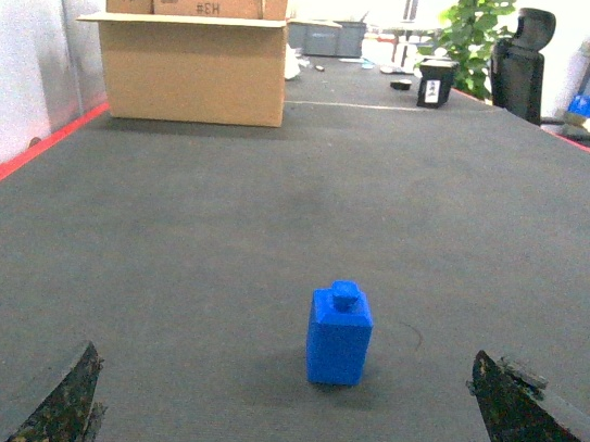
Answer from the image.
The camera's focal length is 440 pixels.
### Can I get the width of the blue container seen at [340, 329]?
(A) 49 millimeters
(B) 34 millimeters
A

